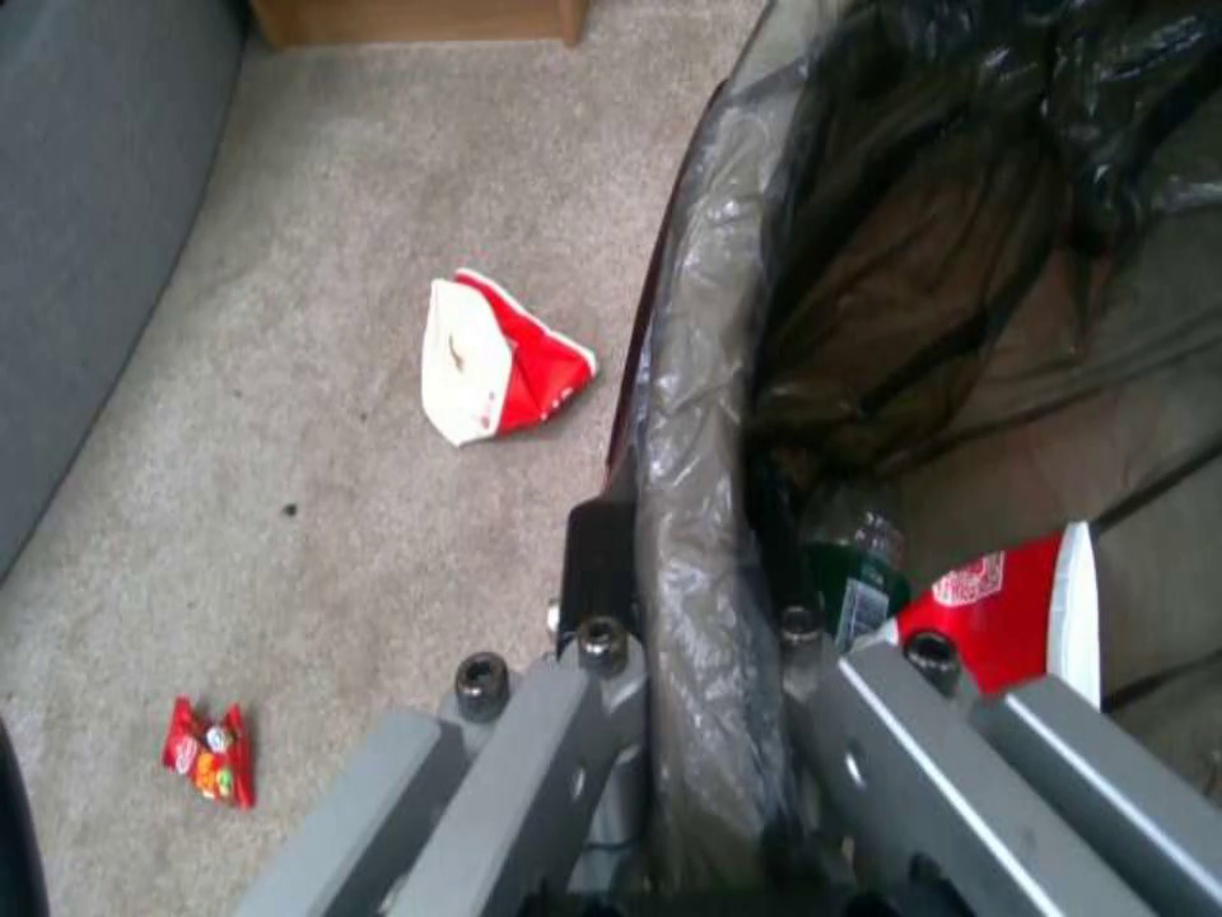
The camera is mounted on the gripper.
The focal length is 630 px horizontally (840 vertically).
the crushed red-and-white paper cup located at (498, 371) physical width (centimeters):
13
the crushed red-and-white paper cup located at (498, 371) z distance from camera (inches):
20
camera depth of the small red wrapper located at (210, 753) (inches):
18
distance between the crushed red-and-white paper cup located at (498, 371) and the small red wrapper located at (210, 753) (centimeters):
30
